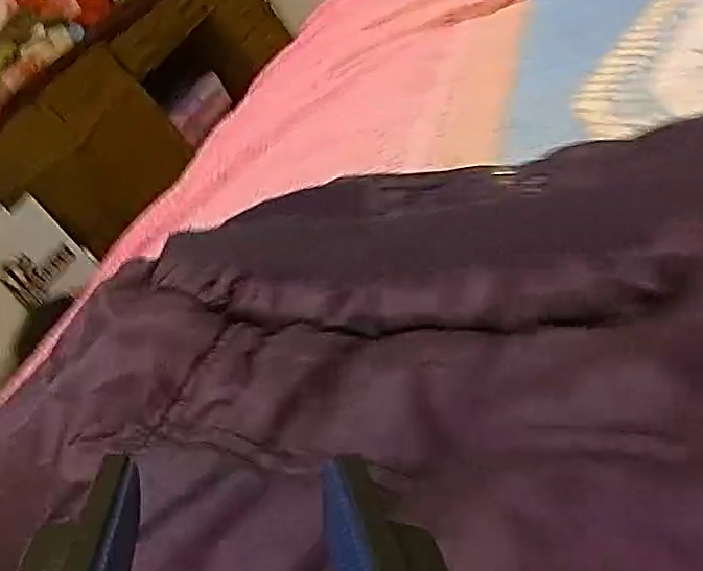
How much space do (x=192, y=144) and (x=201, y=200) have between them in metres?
1.351

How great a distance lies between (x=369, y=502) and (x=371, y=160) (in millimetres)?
374

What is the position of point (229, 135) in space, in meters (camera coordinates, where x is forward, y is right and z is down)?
(0.677, -0.130, -0.165)

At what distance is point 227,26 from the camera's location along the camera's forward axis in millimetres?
1987

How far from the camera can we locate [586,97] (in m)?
0.367

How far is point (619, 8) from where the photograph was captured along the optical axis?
423 millimetres

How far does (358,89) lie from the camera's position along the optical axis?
0.570 metres

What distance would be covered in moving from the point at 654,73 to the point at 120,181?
1480 mm

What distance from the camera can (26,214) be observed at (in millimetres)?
1673

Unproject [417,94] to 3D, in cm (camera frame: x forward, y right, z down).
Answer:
(49.4, 5.6, -15.1)

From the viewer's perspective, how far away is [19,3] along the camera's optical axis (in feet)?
5.913

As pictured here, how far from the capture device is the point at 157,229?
1.872 feet

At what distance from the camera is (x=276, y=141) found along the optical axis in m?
0.578

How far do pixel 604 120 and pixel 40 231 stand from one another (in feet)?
5.613

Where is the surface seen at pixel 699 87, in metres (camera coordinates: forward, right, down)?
(0.310, 0.200, -0.109)

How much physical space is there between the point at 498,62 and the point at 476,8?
0.483 ft

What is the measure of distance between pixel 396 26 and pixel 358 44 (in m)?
0.049

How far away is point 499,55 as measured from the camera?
0.473 metres
